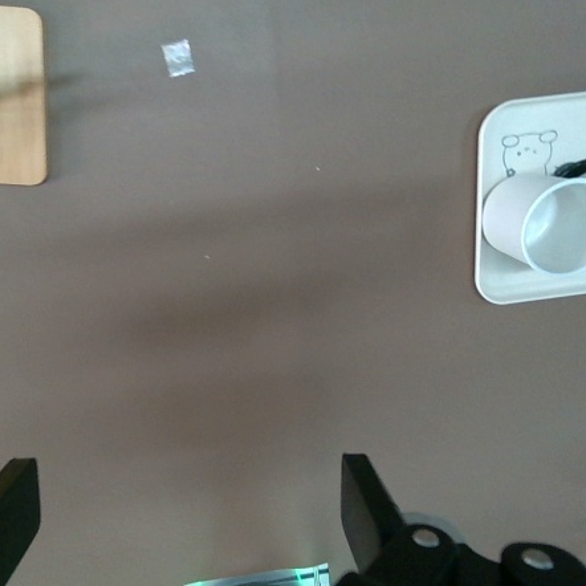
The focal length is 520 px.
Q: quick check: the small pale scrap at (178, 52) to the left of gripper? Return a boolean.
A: True
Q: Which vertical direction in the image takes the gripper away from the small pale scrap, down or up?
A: down
